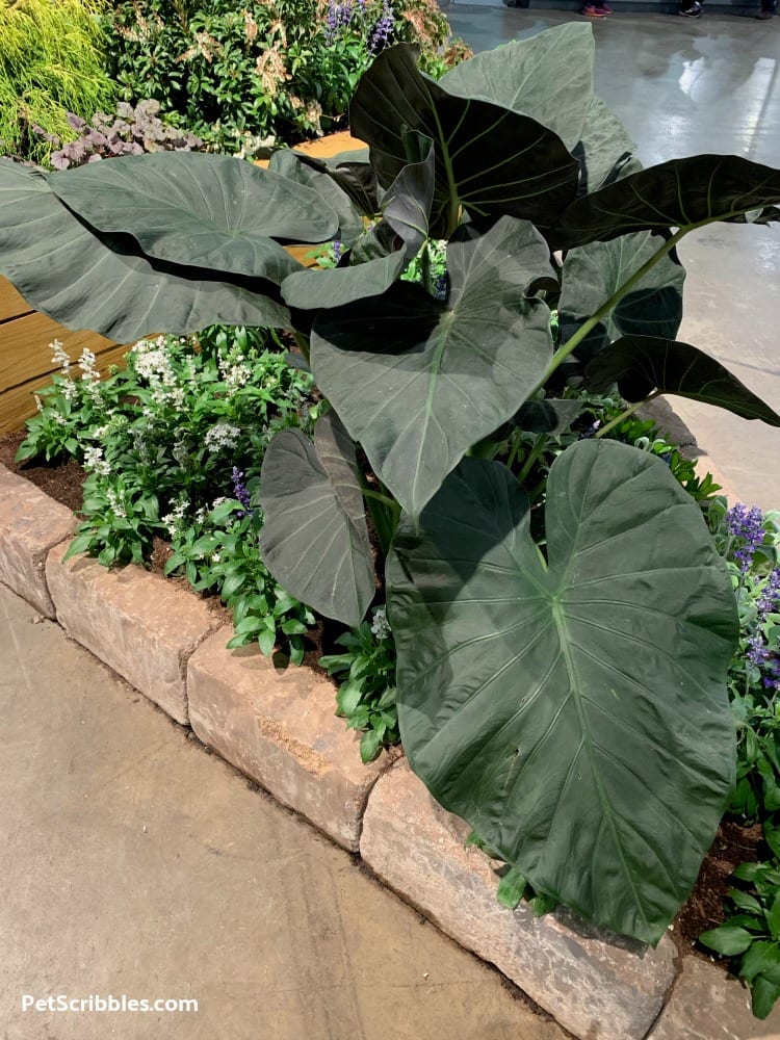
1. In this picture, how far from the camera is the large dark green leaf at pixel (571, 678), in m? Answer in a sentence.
Measured from the camera, the large dark green leaf at pixel (571, 678) is 1.101m away.
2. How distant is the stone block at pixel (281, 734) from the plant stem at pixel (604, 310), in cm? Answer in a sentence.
The straight-line distance between the plant stem at pixel (604, 310) and the stone block at pixel (281, 734) is 62.8cm.
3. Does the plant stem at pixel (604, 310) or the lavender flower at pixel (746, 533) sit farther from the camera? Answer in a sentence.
Between the lavender flower at pixel (746, 533) and the plant stem at pixel (604, 310), the one that lies farther from the camera is the lavender flower.
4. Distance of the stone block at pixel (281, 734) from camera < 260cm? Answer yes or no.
yes
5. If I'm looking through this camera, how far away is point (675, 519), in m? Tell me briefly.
In camera coordinates, point (675, 519) has a depth of 1.118m.
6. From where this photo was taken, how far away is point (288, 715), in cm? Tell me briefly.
Point (288, 715) sits 139.4cm from the camera.
